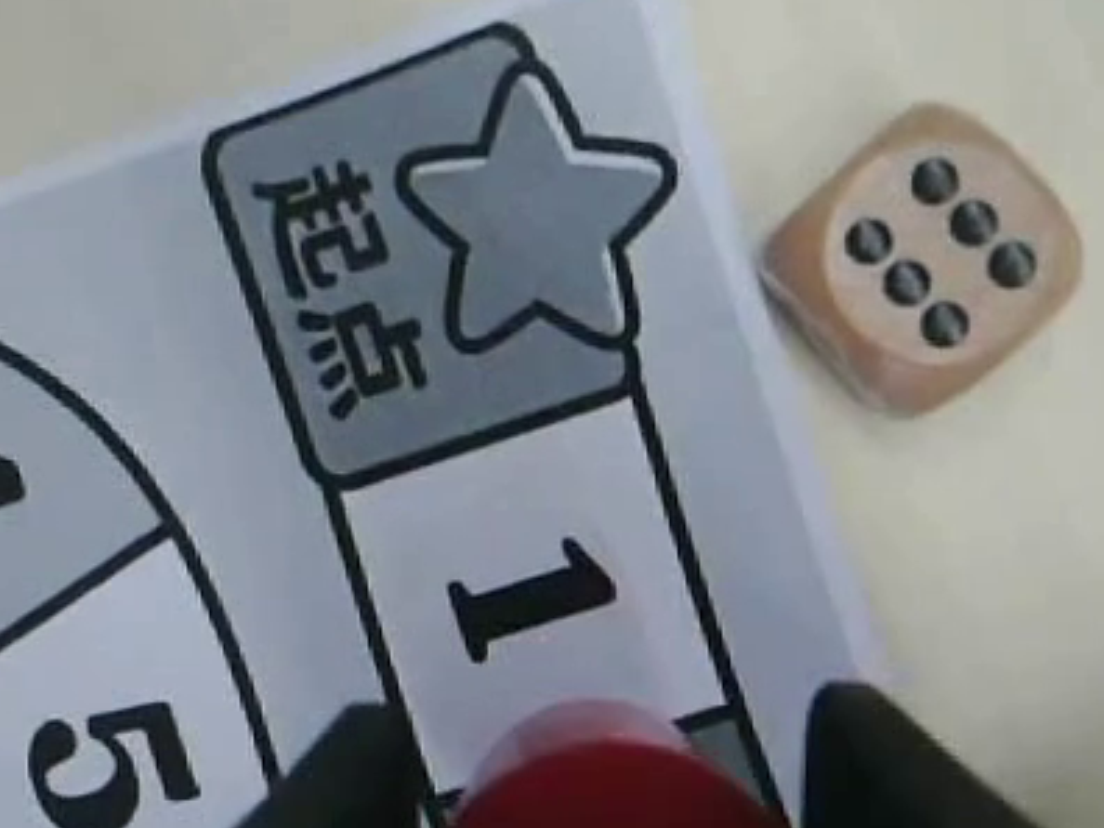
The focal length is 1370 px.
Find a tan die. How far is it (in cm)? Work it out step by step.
Pixel: (921, 257)
Opposite edges: (842, 165), (1007, 354)
Span in pixels = √((1007 - 842)² + (354 - 165)²) = 251 px
True span ≈ 2.9 cm
Depth = focal length × true span / span in pixels = 1370 × 2.9 / 251 = 15.8 cm
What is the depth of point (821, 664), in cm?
19.2
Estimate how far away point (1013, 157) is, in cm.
15.8
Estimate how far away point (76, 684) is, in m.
0.202
